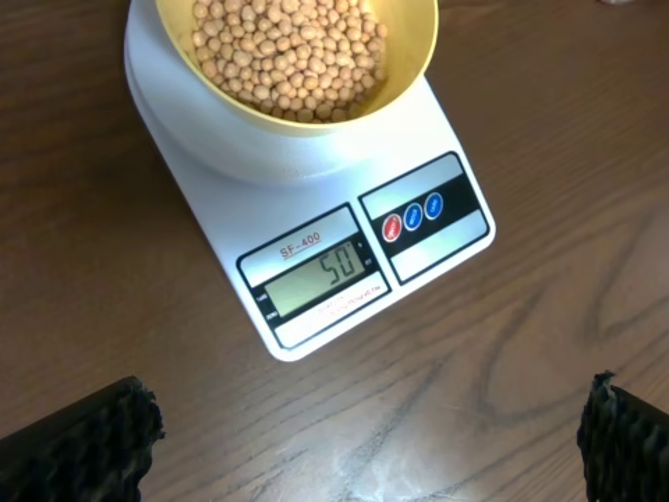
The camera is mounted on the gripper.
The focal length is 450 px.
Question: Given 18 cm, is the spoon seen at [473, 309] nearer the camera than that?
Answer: I don't see any spoon in this image.

